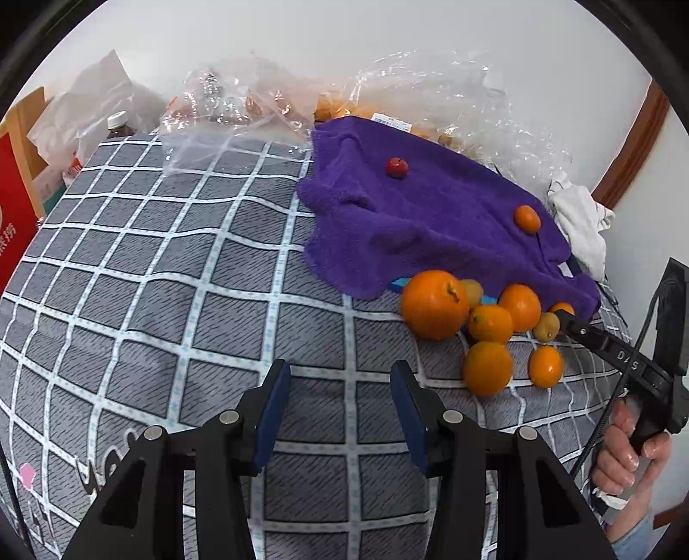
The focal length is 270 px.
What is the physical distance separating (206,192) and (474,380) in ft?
0.756

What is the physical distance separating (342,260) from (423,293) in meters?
0.050

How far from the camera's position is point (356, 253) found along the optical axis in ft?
0.483

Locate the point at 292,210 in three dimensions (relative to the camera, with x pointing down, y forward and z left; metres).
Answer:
(-0.066, 0.189, 0.036)

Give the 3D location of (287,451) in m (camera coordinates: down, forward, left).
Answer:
(0.068, 0.103, 0.024)

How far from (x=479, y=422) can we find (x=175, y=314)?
0.185 meters

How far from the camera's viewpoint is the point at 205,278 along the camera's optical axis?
13.7 centimetres

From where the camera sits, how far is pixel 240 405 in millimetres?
80

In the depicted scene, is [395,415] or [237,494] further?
[395,415]

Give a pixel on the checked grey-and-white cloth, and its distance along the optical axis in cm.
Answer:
[181, 267], 13.6 cm

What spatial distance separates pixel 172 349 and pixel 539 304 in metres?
0.257

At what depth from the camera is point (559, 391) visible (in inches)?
6.34

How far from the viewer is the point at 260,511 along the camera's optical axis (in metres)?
0.082

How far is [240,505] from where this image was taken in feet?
0.149

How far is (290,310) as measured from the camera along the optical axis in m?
0.142

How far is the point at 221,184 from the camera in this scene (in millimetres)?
187

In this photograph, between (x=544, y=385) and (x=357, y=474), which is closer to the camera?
(x=357, y=474)

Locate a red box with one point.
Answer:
(13, 215)

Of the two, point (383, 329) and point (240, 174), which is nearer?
point (383, 329)
